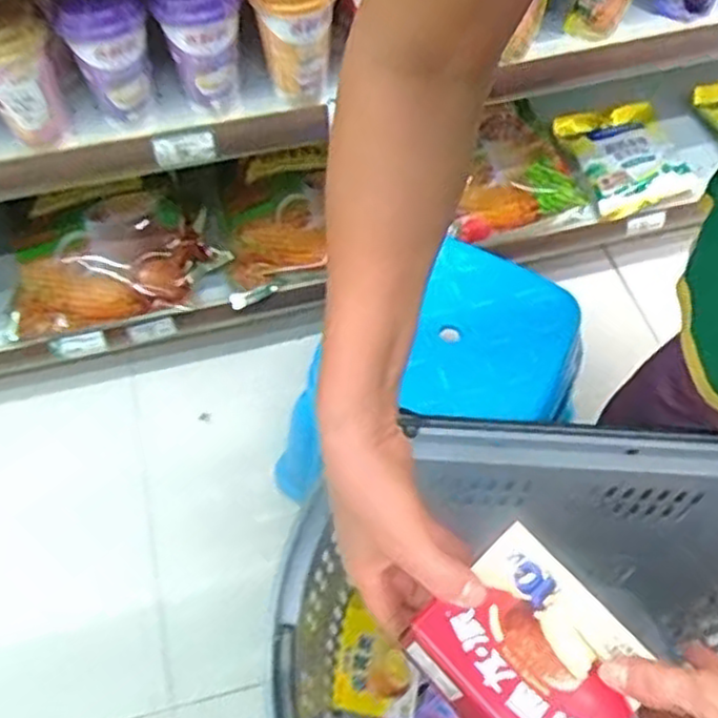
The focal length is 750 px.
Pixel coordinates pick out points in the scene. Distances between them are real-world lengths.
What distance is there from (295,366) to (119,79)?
65.1 cm

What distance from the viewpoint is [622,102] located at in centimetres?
120.9

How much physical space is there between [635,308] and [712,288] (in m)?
0.689

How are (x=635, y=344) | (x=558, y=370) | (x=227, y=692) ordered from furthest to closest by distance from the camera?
(x=635, y=344), (x=227, y=692), (x=558, y=370)

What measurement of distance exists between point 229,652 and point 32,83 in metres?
0.703

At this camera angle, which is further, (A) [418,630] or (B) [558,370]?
(B) [558,370]

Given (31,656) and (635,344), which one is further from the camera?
(635,344)

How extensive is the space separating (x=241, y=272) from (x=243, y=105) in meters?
0.310

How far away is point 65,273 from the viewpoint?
95.6 cm

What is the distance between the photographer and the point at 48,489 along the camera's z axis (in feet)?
3.754

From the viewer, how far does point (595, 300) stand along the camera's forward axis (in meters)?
1.280

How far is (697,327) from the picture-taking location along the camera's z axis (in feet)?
2.071

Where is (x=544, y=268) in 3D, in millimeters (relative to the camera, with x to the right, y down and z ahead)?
(307, -151, 1257)

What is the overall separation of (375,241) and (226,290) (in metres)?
0.684

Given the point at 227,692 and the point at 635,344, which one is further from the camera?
the point at 635,344

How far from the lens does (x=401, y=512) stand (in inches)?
16.39

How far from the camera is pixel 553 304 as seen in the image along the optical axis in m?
0.864

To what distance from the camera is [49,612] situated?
1177 mm

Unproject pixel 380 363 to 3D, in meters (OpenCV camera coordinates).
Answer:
(0.012, 0.002, 0.422)

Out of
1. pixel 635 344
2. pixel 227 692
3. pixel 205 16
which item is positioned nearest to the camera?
pixel 205 16

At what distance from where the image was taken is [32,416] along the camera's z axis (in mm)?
1103

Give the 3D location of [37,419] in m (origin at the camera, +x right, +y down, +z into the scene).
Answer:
(-0.476, 0.090, 1.106)

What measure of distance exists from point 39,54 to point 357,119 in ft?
1.394
